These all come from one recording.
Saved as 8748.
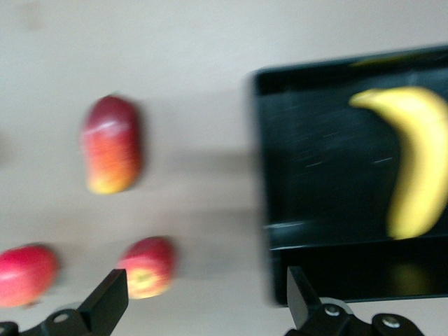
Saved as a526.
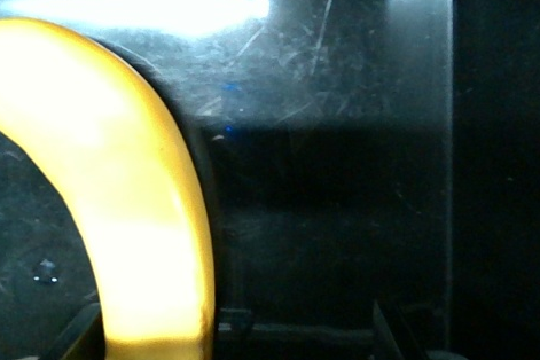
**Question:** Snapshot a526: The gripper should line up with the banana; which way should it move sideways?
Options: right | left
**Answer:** left

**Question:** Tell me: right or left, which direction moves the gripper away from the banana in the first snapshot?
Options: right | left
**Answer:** left

